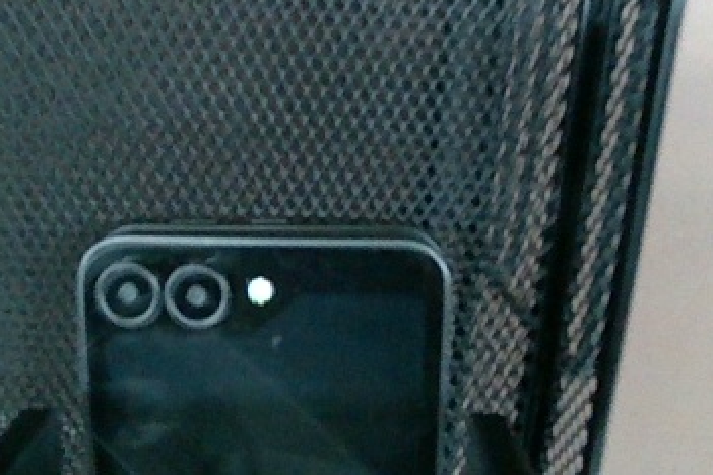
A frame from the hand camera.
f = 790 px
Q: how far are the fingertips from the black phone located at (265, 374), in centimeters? 1.8 cm.
